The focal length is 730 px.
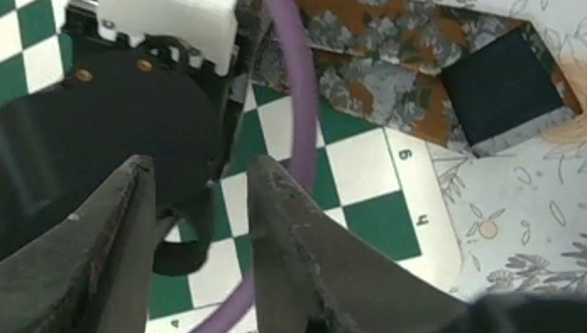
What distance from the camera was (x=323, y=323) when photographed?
71 mm

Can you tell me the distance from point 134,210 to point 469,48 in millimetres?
313

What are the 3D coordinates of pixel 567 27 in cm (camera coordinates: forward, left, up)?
(39.6, -14.2, 7.3)

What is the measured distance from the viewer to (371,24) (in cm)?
42.2

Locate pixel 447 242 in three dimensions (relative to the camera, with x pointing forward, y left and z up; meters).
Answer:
(0.412, -0.081, -0.040)

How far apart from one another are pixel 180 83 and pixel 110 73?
0.077ft

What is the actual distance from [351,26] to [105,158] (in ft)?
0.815

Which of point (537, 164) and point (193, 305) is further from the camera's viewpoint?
point (193, 305)

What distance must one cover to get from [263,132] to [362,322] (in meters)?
0.392

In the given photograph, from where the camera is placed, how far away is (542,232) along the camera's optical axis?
395 mm

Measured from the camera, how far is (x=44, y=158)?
20.0 cm

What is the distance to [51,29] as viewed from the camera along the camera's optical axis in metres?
0.543

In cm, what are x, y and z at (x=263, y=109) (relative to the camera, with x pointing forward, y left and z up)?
(46.4, 2.0, 3.7)

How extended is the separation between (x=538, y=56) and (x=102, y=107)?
0.841 ft

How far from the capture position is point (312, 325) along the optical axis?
6.9 cm

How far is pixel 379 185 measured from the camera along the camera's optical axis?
1.410 feet

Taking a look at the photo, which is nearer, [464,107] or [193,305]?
[464,107]

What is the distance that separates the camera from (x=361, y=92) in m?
0.428

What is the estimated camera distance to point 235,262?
0.463 metres

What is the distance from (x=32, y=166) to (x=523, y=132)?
10.73 inches
